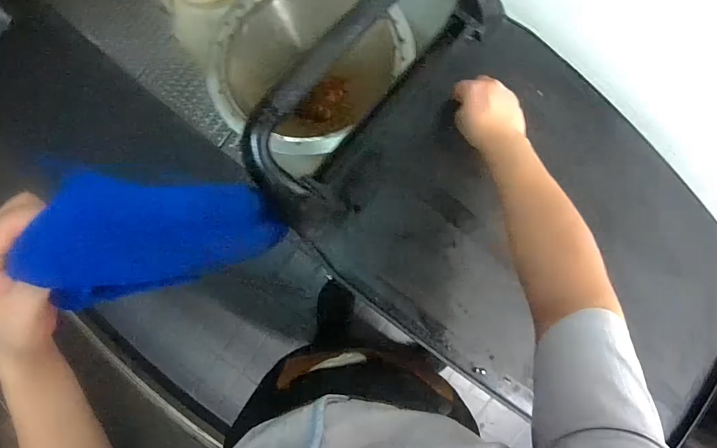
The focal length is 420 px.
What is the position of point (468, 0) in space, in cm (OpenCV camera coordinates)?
(17.0, -34.3, 56.7)

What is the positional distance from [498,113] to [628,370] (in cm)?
33.0

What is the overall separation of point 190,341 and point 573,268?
1323mm

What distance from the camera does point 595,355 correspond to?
0.902 feet

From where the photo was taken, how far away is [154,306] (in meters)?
1.303

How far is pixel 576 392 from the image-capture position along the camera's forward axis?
26.0cm

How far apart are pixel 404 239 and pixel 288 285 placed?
86.6 centimetres

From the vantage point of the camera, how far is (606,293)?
1.107 ft

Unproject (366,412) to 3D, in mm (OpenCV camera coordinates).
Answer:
(6, 169, 349)

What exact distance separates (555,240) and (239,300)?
1.126m

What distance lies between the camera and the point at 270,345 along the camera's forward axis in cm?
139.6

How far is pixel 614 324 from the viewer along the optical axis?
0.974ft

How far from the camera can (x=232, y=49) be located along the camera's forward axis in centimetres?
73.3

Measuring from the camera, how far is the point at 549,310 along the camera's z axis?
36.4 cm

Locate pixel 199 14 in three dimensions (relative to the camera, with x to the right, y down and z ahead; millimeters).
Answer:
(-363, -460, 805)

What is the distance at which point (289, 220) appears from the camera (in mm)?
570
